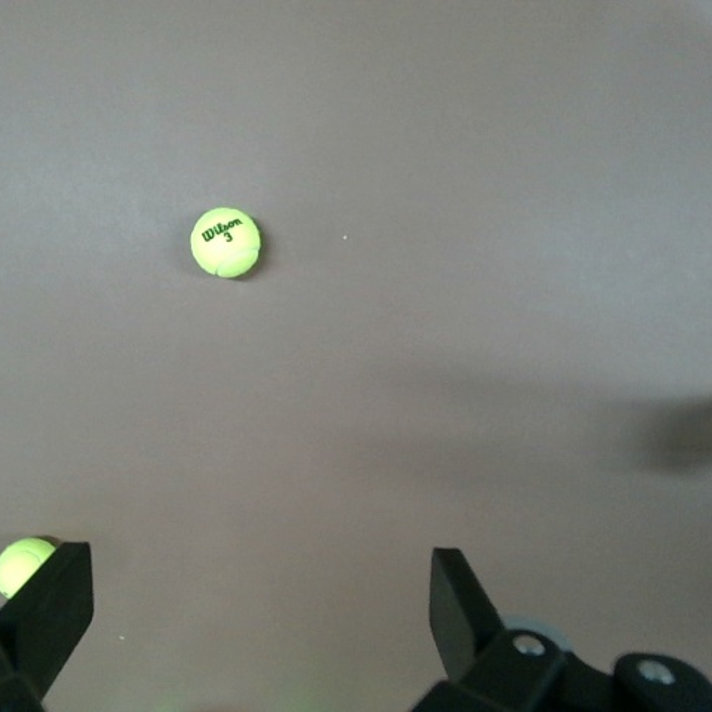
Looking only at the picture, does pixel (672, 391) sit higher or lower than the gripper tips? higher
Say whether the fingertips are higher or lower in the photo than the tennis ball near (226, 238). lower
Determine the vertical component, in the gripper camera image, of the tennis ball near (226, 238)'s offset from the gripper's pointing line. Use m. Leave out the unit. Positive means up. +0.149
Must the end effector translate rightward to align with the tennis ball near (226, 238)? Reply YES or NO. NO
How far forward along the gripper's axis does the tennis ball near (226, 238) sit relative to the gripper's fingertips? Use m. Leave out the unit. 0.415
